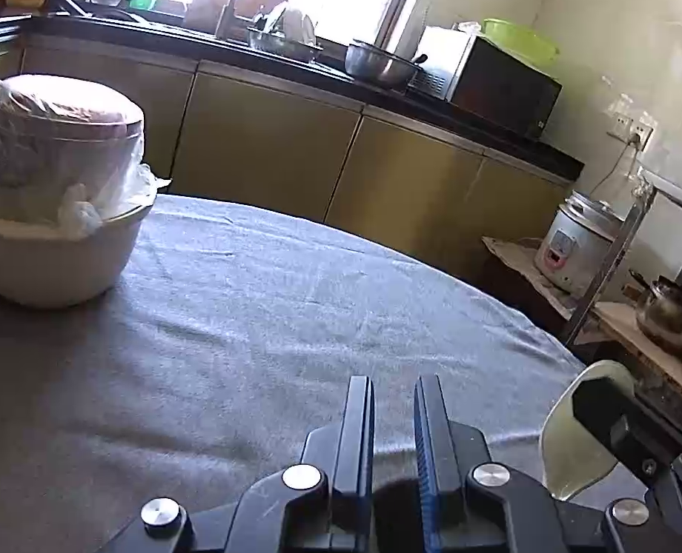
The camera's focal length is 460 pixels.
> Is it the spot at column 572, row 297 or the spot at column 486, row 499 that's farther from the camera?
The more distant is the spot at column 572, row 297.
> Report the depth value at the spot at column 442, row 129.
Looks like 119.5 cm.
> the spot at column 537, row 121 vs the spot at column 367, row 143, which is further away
The spot at column 537, row 121.
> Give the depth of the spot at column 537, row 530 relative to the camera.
Estimated at 6.3 cm.
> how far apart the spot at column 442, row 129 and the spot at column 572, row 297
They're about 59.2 cm apart.
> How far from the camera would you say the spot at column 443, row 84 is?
137.2 cm, roughly.
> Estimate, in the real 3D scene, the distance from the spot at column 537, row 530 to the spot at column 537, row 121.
That's roughly 169.4 cm.
